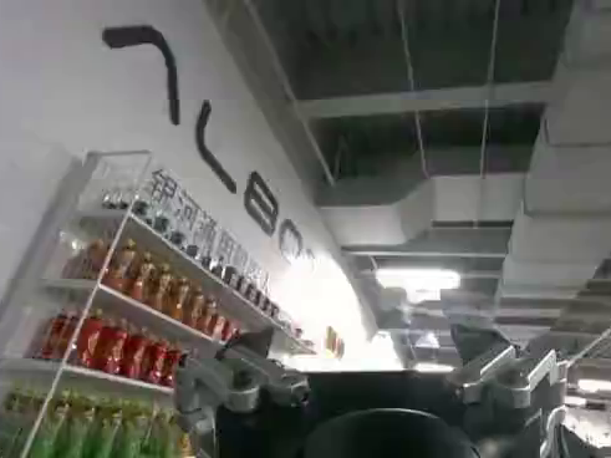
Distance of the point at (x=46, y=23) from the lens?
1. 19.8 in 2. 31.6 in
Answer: 2
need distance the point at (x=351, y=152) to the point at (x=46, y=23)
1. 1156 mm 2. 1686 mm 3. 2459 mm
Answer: 2
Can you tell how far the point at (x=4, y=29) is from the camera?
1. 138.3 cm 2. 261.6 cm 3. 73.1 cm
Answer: 3
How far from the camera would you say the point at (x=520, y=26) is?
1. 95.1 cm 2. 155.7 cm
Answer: 2
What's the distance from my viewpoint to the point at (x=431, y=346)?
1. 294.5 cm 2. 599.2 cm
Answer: 1
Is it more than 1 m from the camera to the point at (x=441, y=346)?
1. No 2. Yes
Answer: 2
